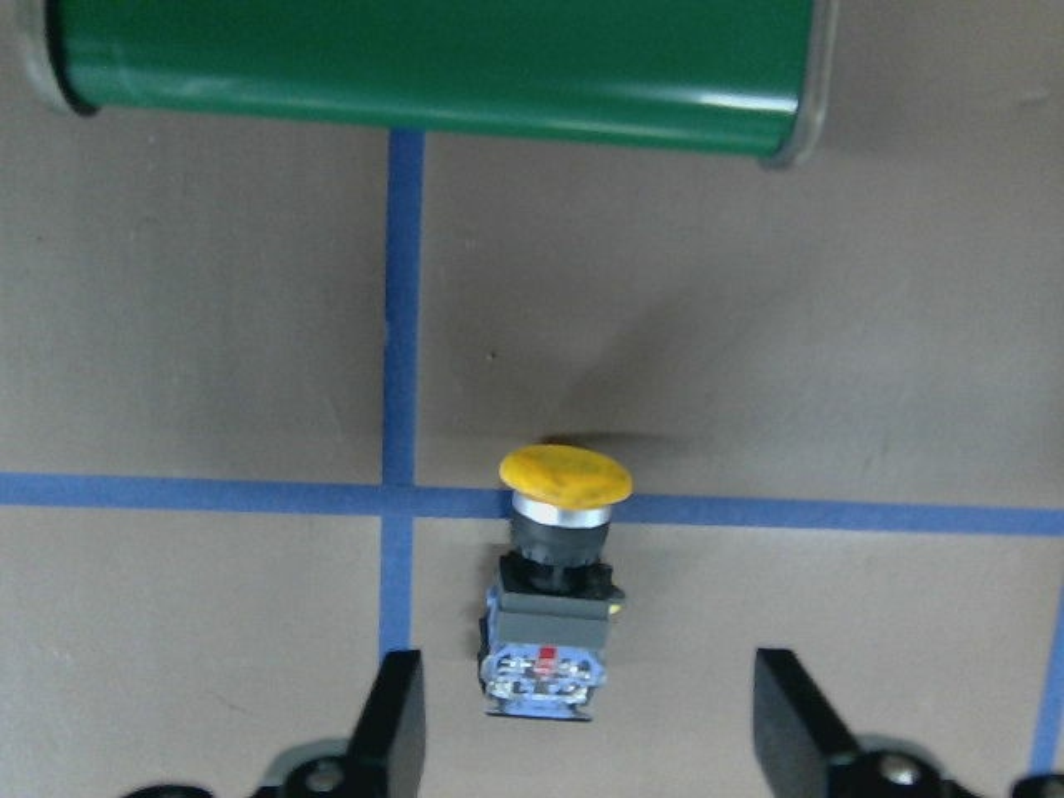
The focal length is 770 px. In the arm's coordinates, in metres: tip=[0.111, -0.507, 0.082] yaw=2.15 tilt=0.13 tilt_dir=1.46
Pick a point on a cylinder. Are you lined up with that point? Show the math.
Cylinder: pixel (725, 75)
Going straight down, the gripper lands at: (559, 564)
Offset right in the image ≈ 0.030 m
Offset up in the image ≈ 0.123 m
Image right, in the arm's axes = (cos(yaw), sin(yaw)) = (cos(2.15), sin(2.15)) = (-0.547, 0.837)
Image up, in the arm's axes = (-sin(yaw), cos(yaw)) = (-0.837, -0.547)
Move = offset right × image right + offset up × image up = 0.030 × (-0.547, 0.837) + 0.123 × (-0.837, -0.547) = (-0.119, -0.042) m
New position = tip + move = (0.111, -0.507) + (-0.119, -0.042) = (-0.008, -0.549) m
Distance to move = √((-0.119)² + (-0.042)²) = 0.126 m
Lined up (within 0.02 m)? 0.126 ≥ 0.02, so no
